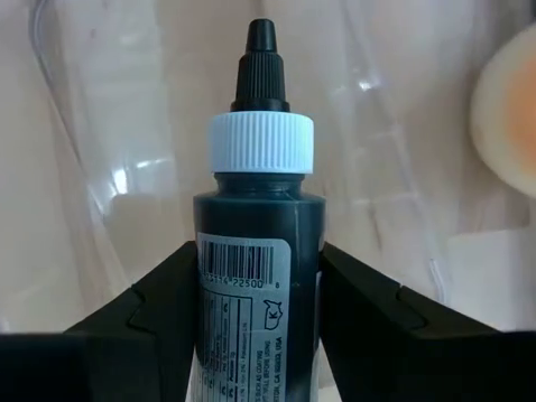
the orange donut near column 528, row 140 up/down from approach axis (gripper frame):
Up: 0.9 in.
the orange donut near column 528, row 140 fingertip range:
5.7 in.
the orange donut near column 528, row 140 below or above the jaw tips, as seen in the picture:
Above.
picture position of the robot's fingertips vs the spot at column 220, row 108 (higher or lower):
Lower.
